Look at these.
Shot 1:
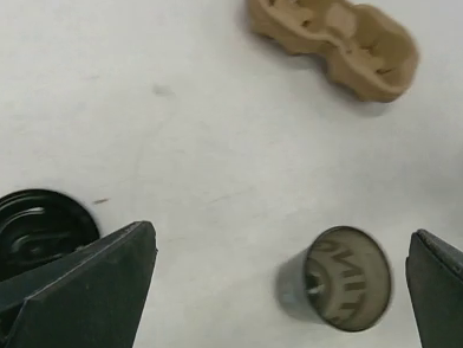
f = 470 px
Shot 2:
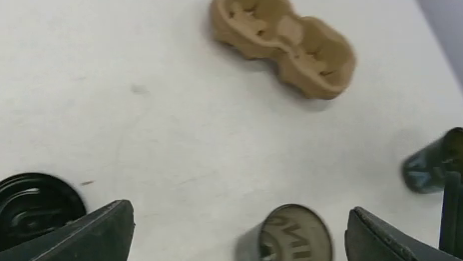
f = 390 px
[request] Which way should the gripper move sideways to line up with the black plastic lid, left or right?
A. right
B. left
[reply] B.
